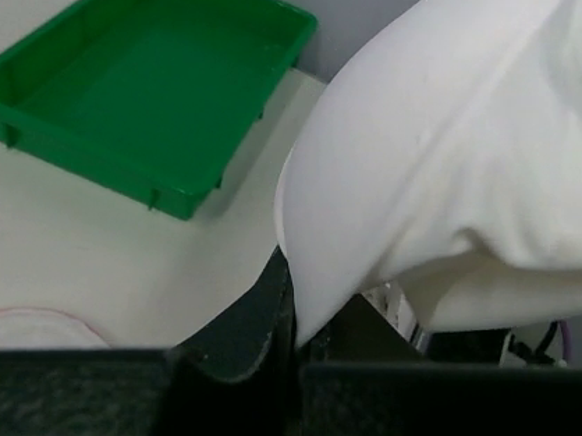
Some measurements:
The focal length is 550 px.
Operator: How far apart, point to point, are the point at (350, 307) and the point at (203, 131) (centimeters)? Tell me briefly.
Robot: The 3D distance between the point at (350, 307) and the point at (203, 131) comes to 55.7 centimeters.
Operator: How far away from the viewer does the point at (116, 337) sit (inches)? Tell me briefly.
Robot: The range from the camera to the point at (116, 337) is 18.3 inches.
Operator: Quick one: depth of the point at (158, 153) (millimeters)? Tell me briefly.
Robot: The estimated depth of the point at (158, 153) from the camera is 594 millimeters.
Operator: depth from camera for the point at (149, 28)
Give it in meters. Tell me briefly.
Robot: The estimated depth of the point at (149, 28) from the camera is 0.719 meters.
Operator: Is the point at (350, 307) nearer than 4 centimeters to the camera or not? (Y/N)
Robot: N.
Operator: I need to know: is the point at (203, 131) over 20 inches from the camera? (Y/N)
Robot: Y.
